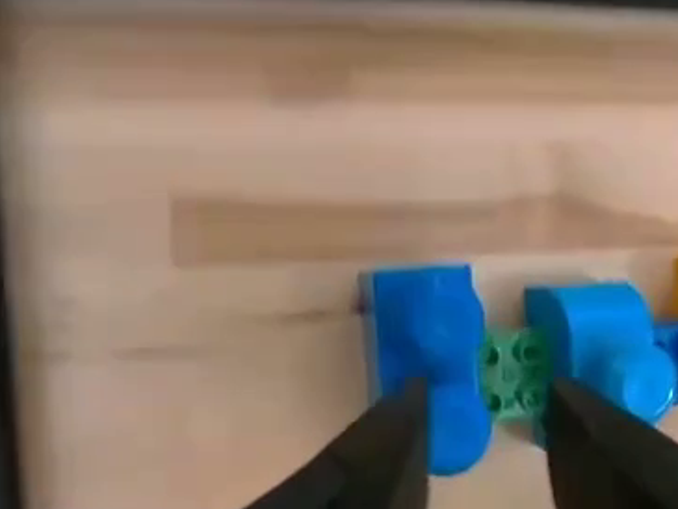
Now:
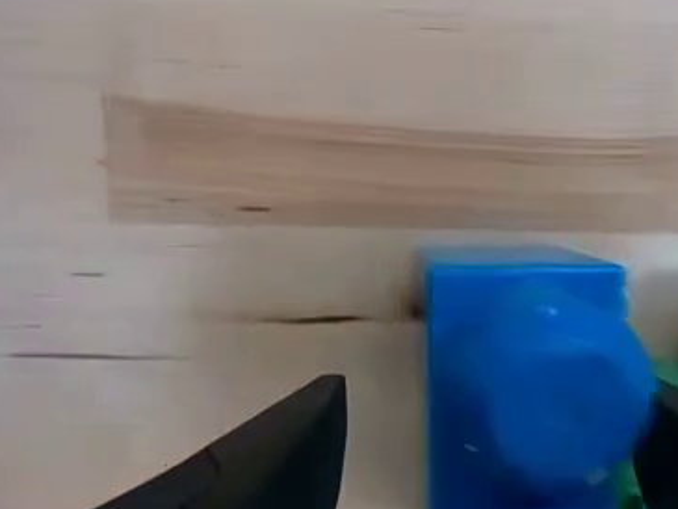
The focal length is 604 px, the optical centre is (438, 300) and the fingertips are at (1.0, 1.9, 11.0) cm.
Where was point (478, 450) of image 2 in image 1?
[407, 356]
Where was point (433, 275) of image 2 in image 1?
[376, 276]
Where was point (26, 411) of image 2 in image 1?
[121, 391]
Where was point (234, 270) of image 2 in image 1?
[252, 291]
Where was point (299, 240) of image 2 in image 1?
[291, 270]
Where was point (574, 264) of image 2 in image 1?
[446, 265]
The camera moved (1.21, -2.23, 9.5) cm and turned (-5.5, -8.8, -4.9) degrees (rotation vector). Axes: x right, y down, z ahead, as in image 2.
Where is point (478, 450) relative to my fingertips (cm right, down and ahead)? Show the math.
Same point in image 1: (407, 356)
Lens distortion: small
Without the rotation = (407, 356) rotated by (5.5, 8.8, 4.9) degrees = (498, 299)
Shift in y = 299 - 450 = -151 px
Pixels from centre = 299 - 300 = -1 px
Depth = (focal length · move down - pixels from centre · move ahead) / shift = (604 · (-2.23) - (-1) · 9.5) / (-151) = (-1346.92 - (-9.5)) / (-151) = -1337.42 / (-151) = 8.9 cm
Right of the camera = (x - centre x) · depth / focal length = (478 - 438) · 8.9 / 604 = 0.6 cm
Down from the camera = (y - centre y) · depth / focal length = (450 - 300) · 8.9 / 604 = 2.2 cm
Offset = (right, down, depth) - fingertips = (0.6, 2.2, 8.9) - (1.0, 1.9, 11.0) = (-0.4, 0.3, -2.1) cm
Is that point where the fingertips would close? yes
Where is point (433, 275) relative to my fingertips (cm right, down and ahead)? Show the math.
Same point in image 1: (376, 276)
Lens distortion: small
Without the rotation = (376, 276) rotated by (5.5, 8.8, 4.9) degrees = (474, 216)
Shift in y = 216 - 275 = -59 px
Pixels from centre = 216 - 300 = -84 px
Depth = (focal length · move down - pixels from centre · move ahead) / shift = (604 · (-2.23) - (-84) · 9.5) / (-59) = (-1346.92 - (-798)) / (-59) = -548.92 / (-59) = 9.3 cm
Right of the camera = (x - centre x) · depth / focal length = (433 - 438) · 9.3 / 604 = -0.1 cm
Down from the camera = (y - centre y) · depth / focal length = (275 - 300) · 9.3 / 604 = -0.4 cm
Offset = (right, down, depth) - fingertips = (-0.1, -0.4, 9.3) - (1.0, 1.9, 11.0) = (-1.1, -2.3, -1.7) cm
Is that point where the fingertips would close? no
